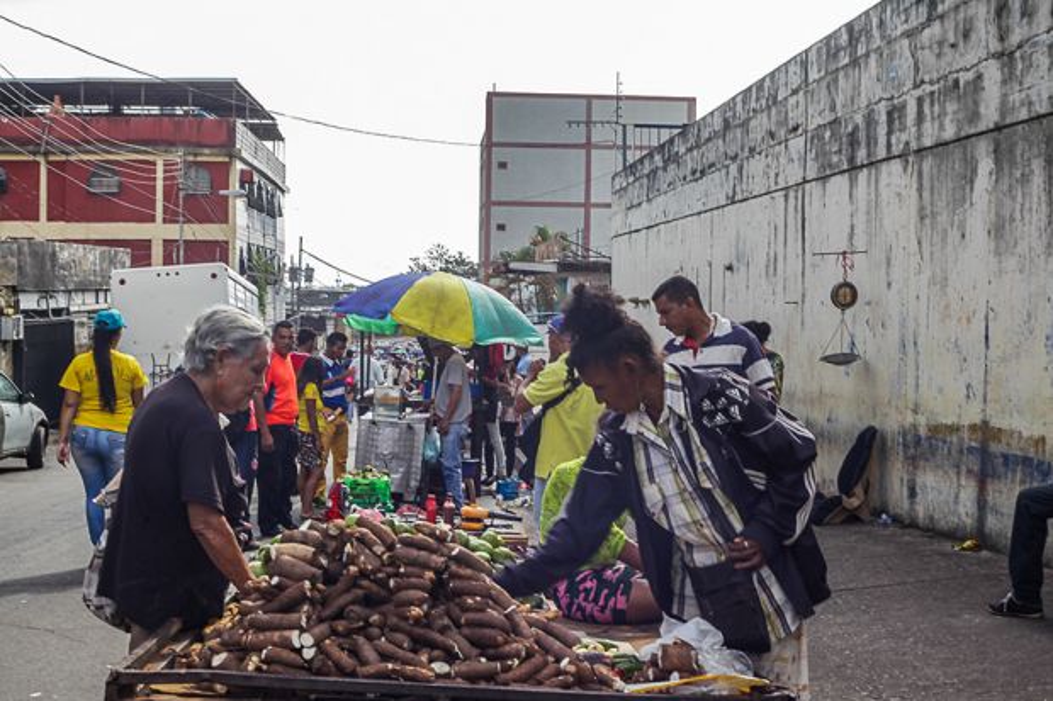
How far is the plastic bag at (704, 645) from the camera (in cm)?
412.9
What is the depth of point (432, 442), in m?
13.199
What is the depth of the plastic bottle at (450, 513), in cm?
934.4
